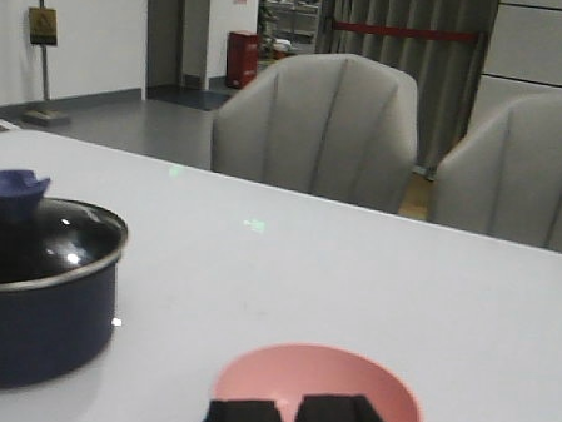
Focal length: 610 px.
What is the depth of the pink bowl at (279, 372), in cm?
41.1
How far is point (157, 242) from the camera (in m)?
0.740
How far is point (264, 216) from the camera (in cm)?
87.2
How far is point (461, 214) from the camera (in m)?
1.240
